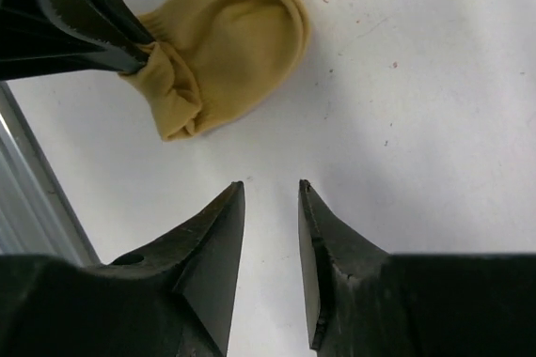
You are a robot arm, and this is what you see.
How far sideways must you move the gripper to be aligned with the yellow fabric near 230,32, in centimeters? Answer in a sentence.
I need to move sideways to line up with the yellow fabric near 230,32, and the move is 2.1 centimeters left.
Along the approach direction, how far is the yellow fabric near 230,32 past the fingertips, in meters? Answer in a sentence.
For the fingertips to be even with the yellow fabric near 230,32, the arm must advance 0.080 meters.
